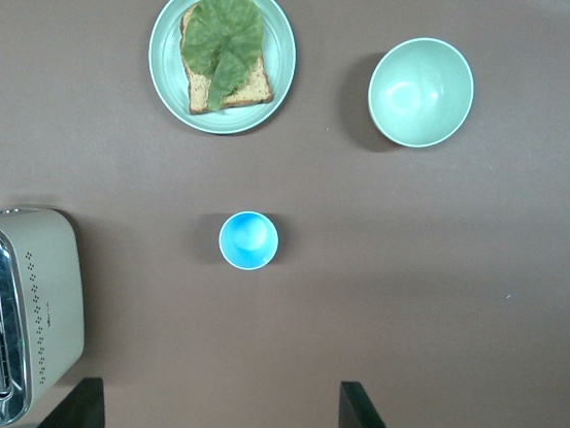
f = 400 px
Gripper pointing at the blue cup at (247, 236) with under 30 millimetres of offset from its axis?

no

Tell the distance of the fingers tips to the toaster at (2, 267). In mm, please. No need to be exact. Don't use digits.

three hundred seventy-seven millimetres

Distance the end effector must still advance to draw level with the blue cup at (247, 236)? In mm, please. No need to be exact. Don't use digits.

four hundred thirty-five millimetres

